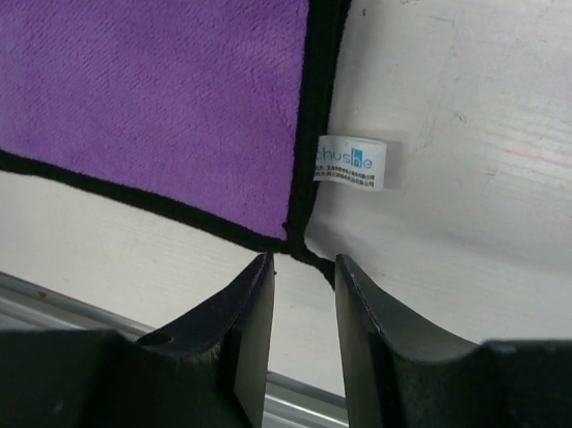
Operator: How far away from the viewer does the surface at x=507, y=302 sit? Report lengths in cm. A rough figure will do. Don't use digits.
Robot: Eighteen centimetres.
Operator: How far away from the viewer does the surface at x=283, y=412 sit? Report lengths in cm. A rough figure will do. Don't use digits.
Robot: Twenty-seven centimetres.
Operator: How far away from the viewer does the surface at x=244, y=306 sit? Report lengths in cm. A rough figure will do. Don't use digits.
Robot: Ten centimetres.
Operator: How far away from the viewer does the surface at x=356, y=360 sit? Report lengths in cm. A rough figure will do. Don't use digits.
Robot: Nine centimetres.
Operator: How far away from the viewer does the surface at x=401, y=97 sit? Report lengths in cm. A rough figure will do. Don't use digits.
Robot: Sixteen centimetres.
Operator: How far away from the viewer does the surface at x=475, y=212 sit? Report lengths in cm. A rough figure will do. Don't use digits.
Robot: Seventeen centimetres.
